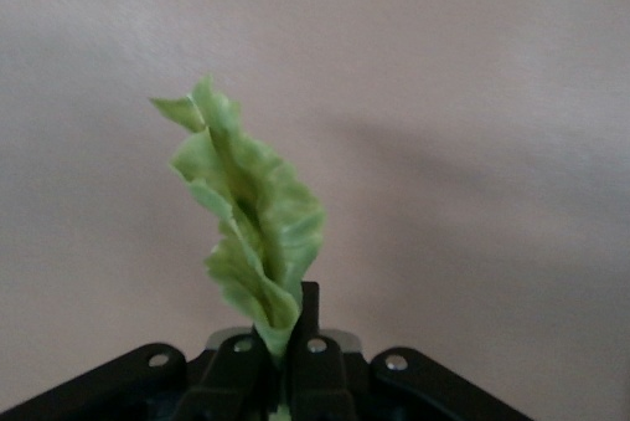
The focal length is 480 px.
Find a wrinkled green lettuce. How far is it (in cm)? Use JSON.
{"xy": [251, 212], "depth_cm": 12.9}
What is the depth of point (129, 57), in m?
0.277
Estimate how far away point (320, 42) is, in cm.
26.8
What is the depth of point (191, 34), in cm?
27.3
